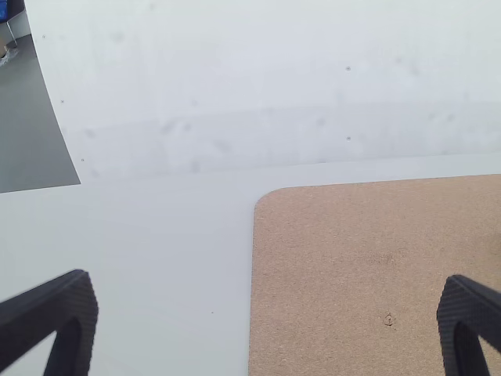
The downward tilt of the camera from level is 39 deg.
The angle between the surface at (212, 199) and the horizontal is 0 deg.
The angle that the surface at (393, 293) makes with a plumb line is 89 deg.
